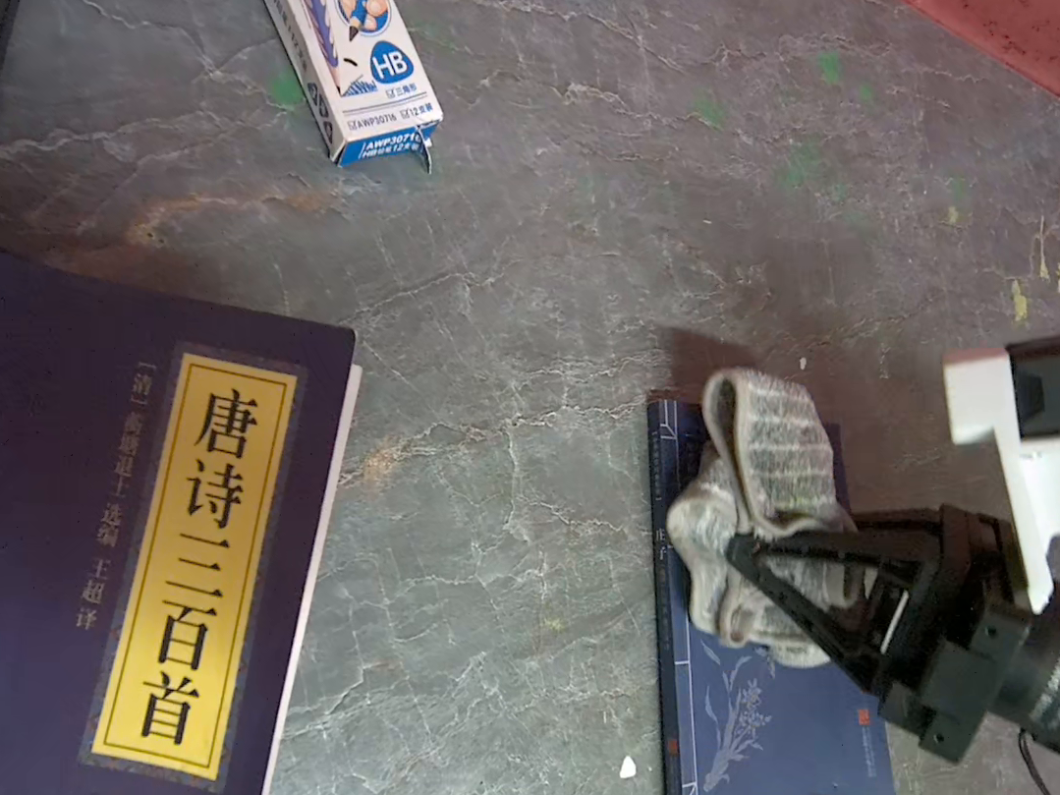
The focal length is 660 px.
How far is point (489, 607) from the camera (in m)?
0.274
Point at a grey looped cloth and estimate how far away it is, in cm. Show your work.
Location: (759, 487)
Endpoints: (676, 499), (832, 529)
Size in pixels = sqrt((832 - 676)**2 + (529 - 499)**2) = 159 px
Real size ~ 7.0 cm
Depth = focal length * real size / size in pixels = 660 * 7.0 / 159 = 29.1 cm
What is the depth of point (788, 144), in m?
0.414
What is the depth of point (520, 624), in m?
0.279
